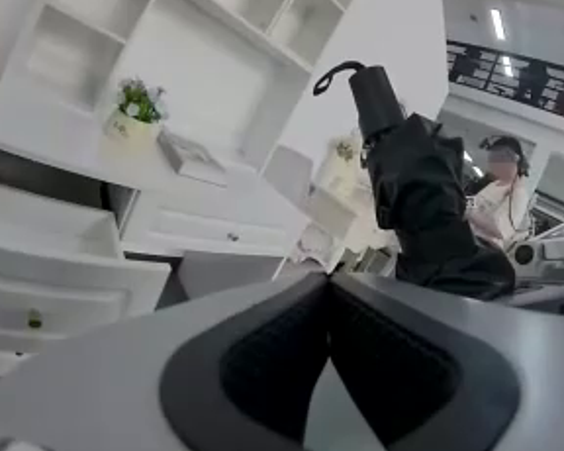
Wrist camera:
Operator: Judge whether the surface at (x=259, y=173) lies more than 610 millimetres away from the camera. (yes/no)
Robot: yes
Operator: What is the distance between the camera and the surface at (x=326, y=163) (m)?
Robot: 1.917 metres from the camera.
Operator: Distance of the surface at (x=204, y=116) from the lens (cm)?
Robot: I'd say 128.5 centimetres.
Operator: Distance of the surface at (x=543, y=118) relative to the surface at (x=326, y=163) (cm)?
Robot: They're about 424.6 centimetres apart.
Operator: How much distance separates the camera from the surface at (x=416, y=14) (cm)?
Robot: The surface at (x=416, y=14) sits about 167.1 centimetres away.
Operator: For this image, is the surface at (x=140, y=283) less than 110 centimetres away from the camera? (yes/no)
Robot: yes
